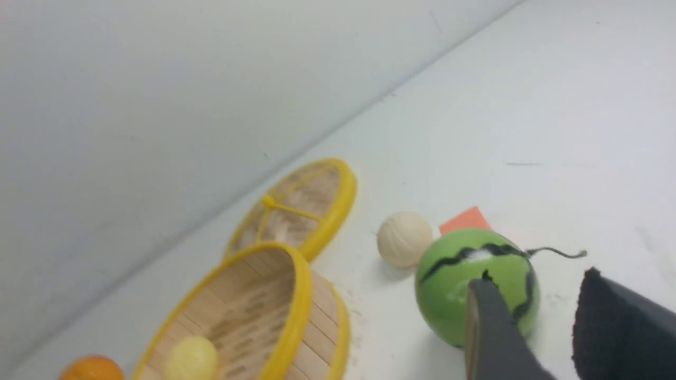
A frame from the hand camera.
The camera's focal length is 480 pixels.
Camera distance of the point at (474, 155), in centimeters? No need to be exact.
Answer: 49 centimeters
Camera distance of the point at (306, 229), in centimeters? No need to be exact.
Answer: 56 centimeters
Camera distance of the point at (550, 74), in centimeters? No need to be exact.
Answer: 51 centimeters
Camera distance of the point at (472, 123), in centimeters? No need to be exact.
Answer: 54 centimeters
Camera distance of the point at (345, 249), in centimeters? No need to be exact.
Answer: 52 centimeters
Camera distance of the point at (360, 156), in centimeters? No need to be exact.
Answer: 67 centimeters
